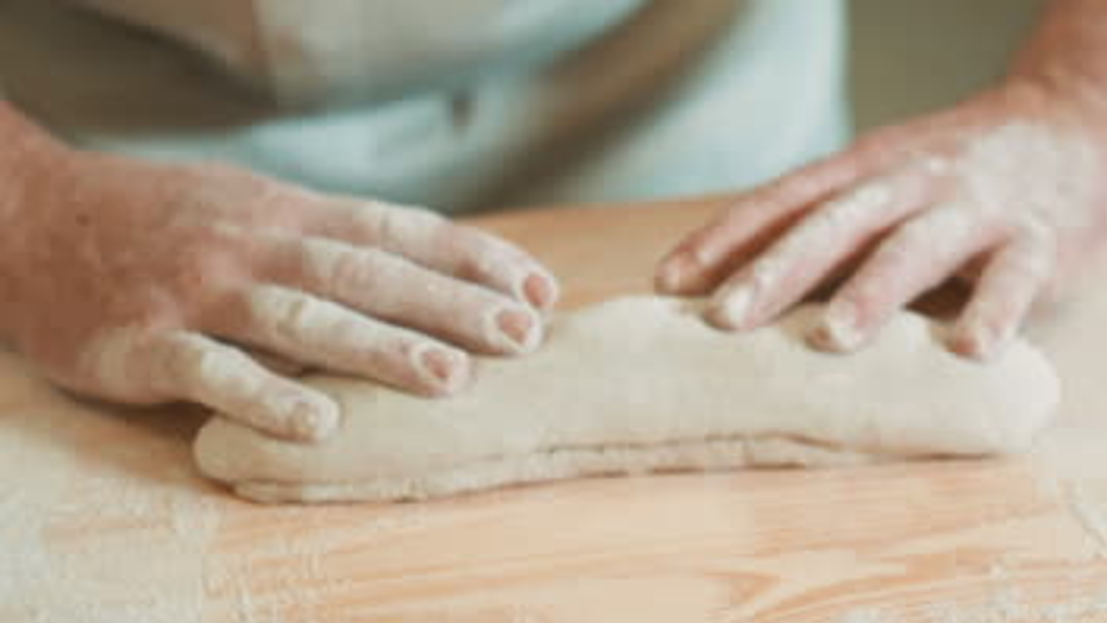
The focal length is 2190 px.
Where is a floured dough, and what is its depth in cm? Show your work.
Location: (649, 410)
Edge pixels: (196, 448), (1051, 372)
Apparent size = √((1051 - 196)² + (448 - 372)²) = 858 px
Physical size ≈ 30.0 cm
Distance from the camera = focal length · physical size / apparent size = 2190 · 30.0 / 858 = 76.6 cm
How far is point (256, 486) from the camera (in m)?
0.757
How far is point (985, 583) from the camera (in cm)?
72.4
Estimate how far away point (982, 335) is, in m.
0.780
